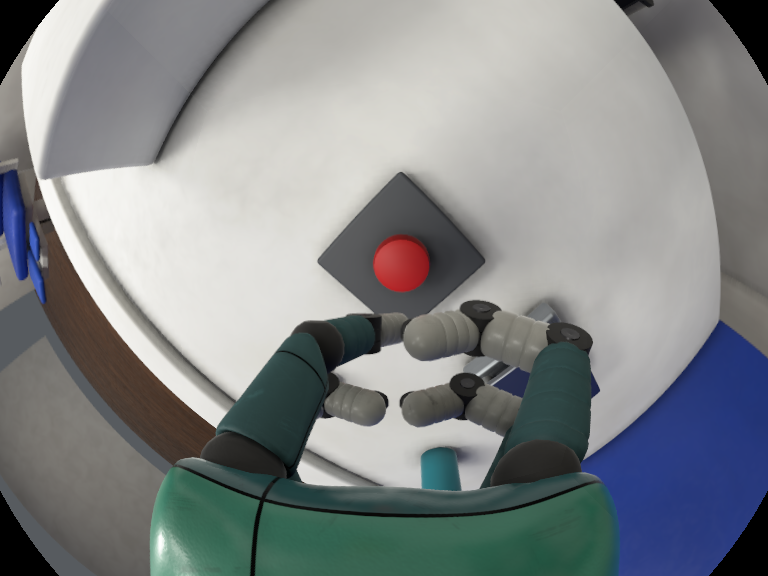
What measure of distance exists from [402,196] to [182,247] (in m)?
0.286

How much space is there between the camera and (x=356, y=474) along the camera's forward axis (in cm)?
43.3

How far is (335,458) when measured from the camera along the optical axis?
411 mm

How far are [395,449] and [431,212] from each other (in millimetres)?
379

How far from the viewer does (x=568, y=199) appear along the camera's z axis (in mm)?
225

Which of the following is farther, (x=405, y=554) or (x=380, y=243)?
(x=380, y=243)

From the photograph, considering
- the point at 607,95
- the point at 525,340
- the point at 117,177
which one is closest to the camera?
the point at 525,340

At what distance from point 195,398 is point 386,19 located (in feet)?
1.942

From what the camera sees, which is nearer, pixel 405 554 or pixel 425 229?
pixel 405 554

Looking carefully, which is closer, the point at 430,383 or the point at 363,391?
the point at 363,391

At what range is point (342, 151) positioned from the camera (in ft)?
0.738

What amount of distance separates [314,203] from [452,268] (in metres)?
0.150

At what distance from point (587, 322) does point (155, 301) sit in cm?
64.3

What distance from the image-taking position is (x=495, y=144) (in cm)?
21.2

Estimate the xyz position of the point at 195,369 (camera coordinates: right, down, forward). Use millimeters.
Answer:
(-322, 139, 352)

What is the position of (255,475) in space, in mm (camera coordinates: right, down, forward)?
(-21, 31, 32)

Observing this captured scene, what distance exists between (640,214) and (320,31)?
0.440m

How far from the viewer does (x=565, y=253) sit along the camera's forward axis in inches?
9.75

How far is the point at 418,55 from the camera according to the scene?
182mm

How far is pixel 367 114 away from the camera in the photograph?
0.210m

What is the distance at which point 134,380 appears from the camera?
1723mm

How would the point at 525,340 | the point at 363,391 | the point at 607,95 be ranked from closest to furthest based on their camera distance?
1. the point at 525,340
2. the point at 363,391
3. the point at 607,95

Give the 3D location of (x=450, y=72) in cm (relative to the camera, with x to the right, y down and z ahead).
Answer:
(6.4, -20.8, 18.7)
